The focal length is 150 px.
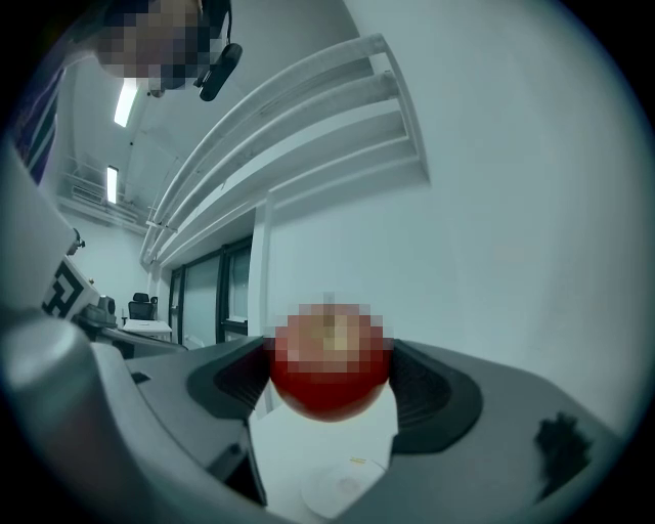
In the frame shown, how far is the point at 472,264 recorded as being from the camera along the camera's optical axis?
1.201 feet

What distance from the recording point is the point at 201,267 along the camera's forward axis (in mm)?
1900

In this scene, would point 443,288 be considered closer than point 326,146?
Yes

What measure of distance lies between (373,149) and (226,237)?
1.51m

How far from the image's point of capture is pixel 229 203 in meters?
1.24

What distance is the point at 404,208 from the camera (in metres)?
0.61

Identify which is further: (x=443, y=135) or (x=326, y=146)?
(x=326, y=146)

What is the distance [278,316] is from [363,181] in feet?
2.71

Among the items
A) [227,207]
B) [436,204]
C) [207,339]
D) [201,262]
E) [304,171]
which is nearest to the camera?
[436,204]

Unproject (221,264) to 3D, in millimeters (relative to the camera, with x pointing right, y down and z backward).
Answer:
(-1181, 41, -1489)

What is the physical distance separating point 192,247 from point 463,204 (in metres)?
2.42

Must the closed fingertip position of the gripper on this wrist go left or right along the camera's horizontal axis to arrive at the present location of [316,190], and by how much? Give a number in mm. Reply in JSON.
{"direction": "left", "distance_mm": 67}

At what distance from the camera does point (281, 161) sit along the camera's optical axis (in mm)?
898

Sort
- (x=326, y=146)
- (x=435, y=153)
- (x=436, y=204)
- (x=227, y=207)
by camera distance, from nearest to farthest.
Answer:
(x=435, y=153) → (x=436, y=204) → (x=326, y=146) → (x=227, y=207)

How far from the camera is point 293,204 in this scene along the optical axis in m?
0.90

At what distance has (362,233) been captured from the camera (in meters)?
0.67

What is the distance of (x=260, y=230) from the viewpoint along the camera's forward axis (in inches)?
36.16

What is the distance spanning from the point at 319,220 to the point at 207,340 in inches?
78.81

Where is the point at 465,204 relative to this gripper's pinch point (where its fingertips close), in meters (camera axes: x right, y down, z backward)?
(0.392, -0.214, -0.235)

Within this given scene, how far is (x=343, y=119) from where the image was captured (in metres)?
0.70

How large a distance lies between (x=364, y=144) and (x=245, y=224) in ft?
3.58

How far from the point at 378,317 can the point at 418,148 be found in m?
0.80

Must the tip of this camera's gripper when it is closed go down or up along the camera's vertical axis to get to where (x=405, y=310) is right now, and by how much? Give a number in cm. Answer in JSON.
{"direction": "down", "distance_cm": 13.4}

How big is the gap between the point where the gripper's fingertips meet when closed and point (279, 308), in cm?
73.6

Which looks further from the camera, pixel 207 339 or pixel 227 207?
pixel 207 339

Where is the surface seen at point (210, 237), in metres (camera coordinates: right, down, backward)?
(-1.244, -0.239, -1.369)

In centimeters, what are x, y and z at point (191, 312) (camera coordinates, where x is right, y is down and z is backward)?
(-206.4, 77.8, -179.7)
